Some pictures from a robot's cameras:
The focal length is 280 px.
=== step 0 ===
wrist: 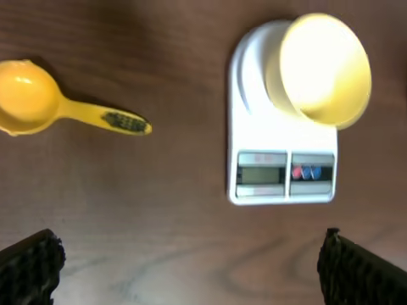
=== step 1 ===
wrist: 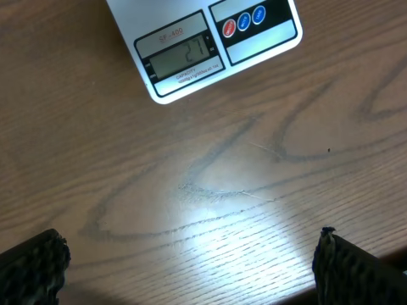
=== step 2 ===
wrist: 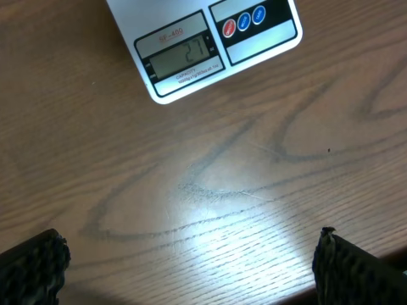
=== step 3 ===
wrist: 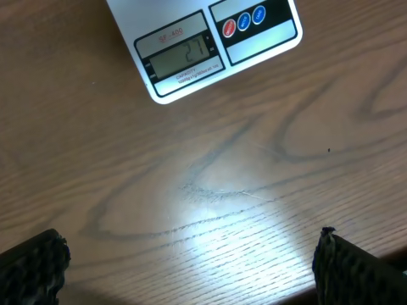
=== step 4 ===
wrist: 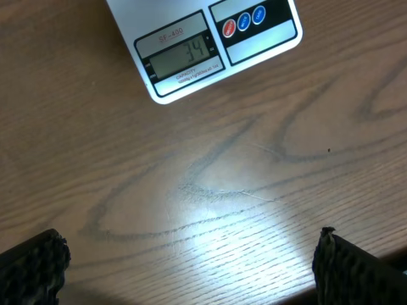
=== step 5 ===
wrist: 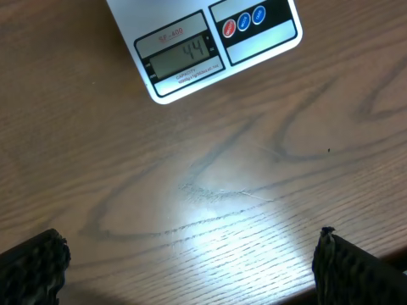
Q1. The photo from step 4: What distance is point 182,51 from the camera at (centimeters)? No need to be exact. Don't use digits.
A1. Twenty-five centimetres.

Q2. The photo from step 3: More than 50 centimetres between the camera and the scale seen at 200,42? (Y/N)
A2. N.

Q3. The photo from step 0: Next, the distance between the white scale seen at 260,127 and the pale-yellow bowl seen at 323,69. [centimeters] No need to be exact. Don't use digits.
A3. Eleven centimetres.

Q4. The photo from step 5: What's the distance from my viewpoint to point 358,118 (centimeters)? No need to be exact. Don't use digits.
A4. Twenty-eight centimetres.

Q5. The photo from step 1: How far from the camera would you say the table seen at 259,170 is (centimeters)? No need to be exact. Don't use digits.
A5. Twenty-eight centimetres.

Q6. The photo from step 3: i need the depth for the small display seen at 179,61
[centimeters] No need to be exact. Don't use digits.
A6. Twenty-five centimetres.

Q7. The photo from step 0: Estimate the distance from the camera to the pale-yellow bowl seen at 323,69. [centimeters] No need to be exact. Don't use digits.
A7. Thirty-four centimetres.

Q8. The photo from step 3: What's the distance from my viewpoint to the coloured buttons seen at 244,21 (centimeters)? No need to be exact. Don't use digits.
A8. Twenty-four centimetres.

